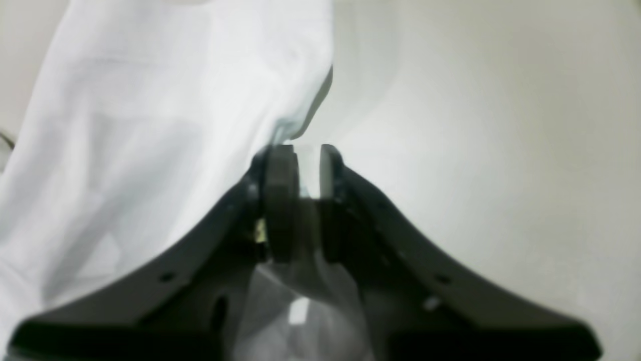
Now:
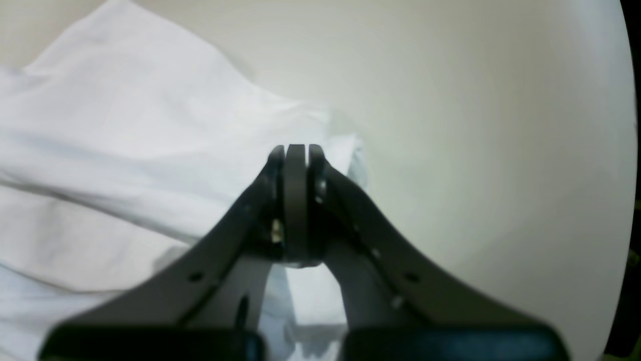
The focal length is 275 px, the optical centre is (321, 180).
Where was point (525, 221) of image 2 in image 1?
out of view
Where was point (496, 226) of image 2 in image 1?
out of view
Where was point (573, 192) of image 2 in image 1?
out of view
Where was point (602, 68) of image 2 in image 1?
out of view
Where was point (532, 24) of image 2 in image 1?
out of view
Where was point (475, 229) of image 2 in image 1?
out of view
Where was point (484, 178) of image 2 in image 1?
out of view
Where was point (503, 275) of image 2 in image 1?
out of view
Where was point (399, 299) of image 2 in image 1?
on the gripper
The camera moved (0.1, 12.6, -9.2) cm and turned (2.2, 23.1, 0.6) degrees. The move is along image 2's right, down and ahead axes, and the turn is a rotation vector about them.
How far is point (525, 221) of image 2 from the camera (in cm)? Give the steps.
Same point in image 1: out of view, so can't triangulate
Estimated depth ≈ 24.6 cm
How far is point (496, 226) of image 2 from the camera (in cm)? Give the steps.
Same point in image 1: out of view, so can't triangulate
Estimated depth ≈ 23.7 cm
